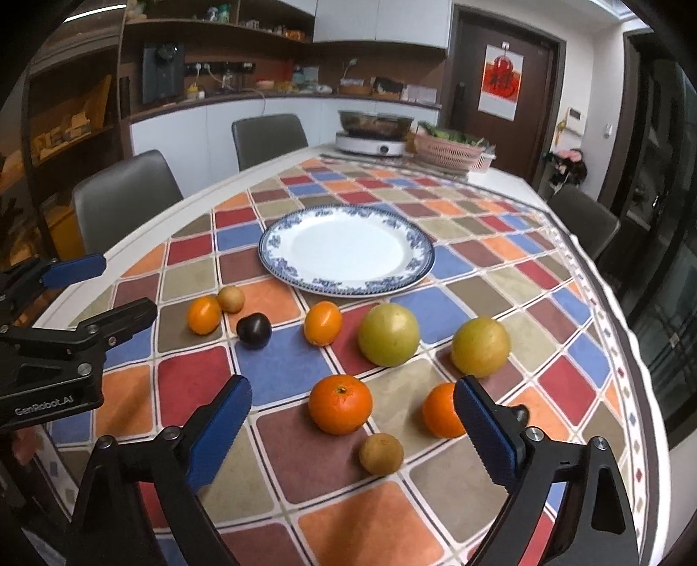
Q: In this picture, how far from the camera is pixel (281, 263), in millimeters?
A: about 288mm
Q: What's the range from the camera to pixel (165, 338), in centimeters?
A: about 20.7cm
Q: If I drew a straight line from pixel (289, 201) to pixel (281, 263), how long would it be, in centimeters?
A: about 21.6cm
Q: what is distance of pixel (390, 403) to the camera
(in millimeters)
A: about 186mm
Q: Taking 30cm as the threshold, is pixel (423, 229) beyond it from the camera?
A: yes
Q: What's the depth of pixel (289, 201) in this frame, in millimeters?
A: about 451mm
